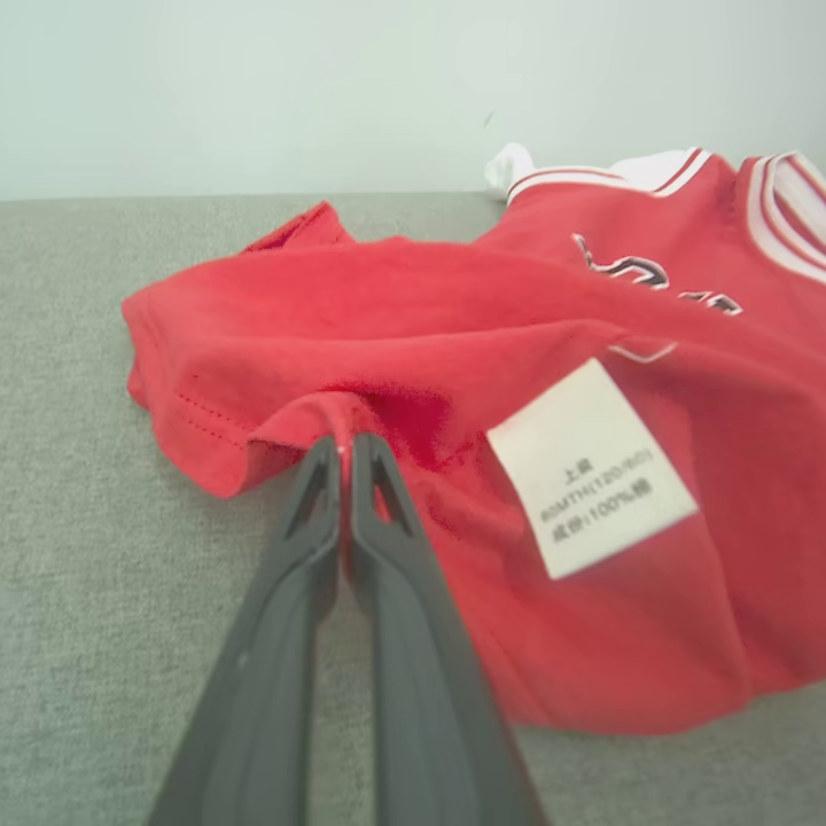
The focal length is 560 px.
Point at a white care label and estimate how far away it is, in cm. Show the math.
Position in the image: (591, 464)
Opposite edges: (525, 510), (649, 431)
Apparent span = √((649 − 525)² + (510 − 431)²) = 147 px
True span ≈ 2.6 cm
Depth = focal length × true span / apparent span = 560 × 2.6 / 147 = 9.9 cm
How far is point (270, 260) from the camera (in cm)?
18.0
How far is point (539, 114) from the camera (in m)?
0.481
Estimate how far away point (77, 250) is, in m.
0.260
